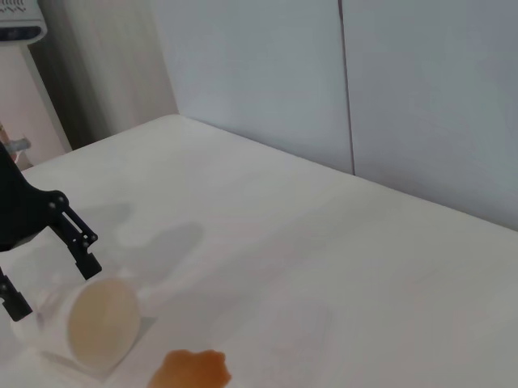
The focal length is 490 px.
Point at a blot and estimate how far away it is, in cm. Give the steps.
Position in the image: (190, 373)
Edges: (158, 368), (227, 368)
Apparent size = 227 - 158 = 69 px
Physical size ~ 5.4 cm
Distance = focal length * physical size / apparent size = 490 * 5.4 / 69 = 38.3 cm
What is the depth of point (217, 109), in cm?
78.9
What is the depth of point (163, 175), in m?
0.687
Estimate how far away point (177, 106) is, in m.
0.894
